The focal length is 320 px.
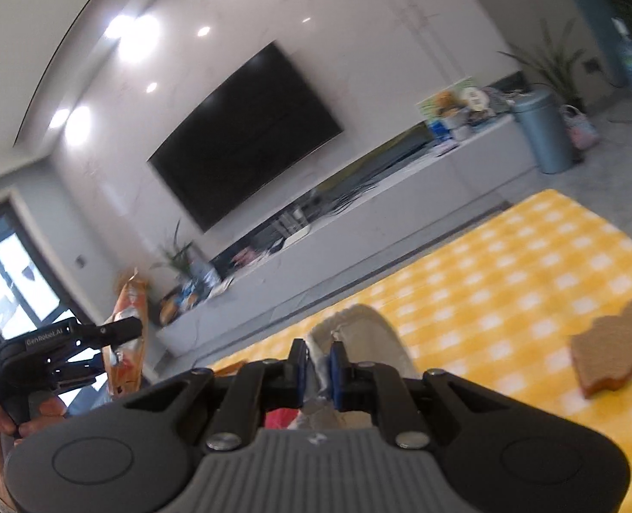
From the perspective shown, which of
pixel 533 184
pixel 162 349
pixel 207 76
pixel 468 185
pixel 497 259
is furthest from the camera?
pixel 162 349

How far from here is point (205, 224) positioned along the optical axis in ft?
7.009

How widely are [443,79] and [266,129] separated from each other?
3.555ft

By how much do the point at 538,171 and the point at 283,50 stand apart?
1.555 meters

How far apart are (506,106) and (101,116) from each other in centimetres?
284.9

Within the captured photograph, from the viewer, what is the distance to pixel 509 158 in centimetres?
145.7

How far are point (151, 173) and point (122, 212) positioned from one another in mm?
503

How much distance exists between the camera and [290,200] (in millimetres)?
2063

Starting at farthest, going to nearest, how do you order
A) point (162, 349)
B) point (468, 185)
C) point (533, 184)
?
point (162, 349) > point (468, 185) > point (533, 184)

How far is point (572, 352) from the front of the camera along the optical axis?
22.8 cm

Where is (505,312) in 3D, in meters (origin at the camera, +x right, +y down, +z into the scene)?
(0.250, 0.071, 0.369)

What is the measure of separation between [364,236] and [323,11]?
138.4 cm

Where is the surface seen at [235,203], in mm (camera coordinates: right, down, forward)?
(-519, -346, 2033)

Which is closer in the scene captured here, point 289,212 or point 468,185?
point 468,185

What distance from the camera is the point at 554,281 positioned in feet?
1.125

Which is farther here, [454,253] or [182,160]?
[182,160]

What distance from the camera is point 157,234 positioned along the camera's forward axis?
2350 mm

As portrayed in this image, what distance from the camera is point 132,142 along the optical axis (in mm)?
2043

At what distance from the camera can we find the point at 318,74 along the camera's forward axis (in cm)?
167.6

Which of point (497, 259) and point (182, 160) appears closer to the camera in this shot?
point (497, 259)

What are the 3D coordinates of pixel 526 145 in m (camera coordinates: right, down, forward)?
(1.132, -0.620, 1.400)

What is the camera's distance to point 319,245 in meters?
1.895

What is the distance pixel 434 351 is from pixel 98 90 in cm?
282.1
